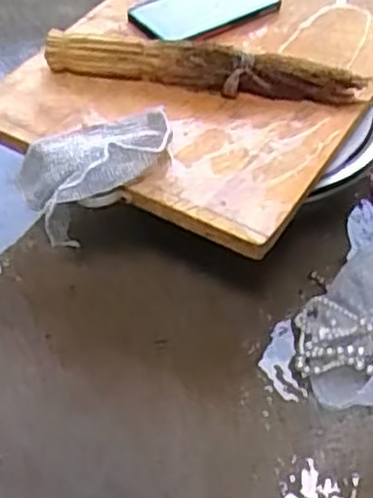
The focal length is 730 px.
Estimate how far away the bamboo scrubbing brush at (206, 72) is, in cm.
73.4
